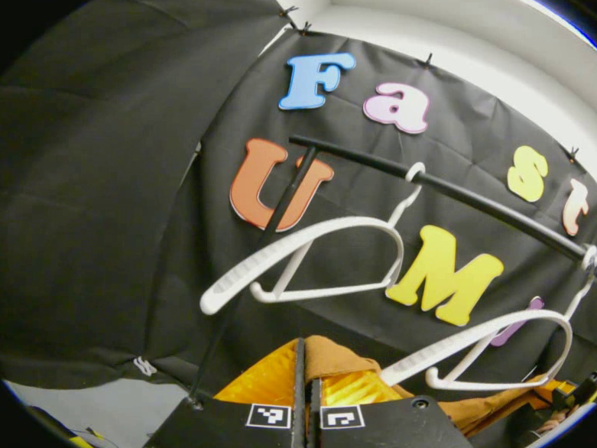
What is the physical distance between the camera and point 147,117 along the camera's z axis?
54.1 centimetres

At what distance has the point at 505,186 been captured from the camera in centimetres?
54.4

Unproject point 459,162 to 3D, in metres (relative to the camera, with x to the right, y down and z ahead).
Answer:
(0.474, -0.213, 0.591)

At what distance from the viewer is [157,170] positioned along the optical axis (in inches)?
24.75

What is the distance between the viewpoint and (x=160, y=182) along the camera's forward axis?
25.57 inches

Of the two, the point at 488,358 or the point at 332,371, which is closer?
the point at 332,371

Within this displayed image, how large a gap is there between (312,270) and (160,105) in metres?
0.709

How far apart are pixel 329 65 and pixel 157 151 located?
674 mm

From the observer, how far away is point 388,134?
64.8 cm

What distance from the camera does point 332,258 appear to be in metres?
0.657

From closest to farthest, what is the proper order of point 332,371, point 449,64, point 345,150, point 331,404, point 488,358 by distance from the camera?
point 331,404, point 332,371, point 345,150, point 488,358, point 449,64

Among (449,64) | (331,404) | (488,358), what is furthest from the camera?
(449,64)

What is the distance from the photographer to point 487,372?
487 millimetres

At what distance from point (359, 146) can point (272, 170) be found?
269 mm

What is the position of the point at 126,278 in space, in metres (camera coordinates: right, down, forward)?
(-0.567, 0.195, 0.639)

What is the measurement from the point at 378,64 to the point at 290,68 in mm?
324

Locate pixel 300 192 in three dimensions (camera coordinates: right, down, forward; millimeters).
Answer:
(4, -100, 672)

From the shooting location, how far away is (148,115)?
1.769 feet

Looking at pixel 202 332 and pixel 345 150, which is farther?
pixel 202 332

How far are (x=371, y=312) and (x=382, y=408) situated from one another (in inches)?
24.36

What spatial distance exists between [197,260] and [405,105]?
0.880 meters

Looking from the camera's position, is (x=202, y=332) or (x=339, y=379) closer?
(x=339, y=379)

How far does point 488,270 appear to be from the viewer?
537 mm
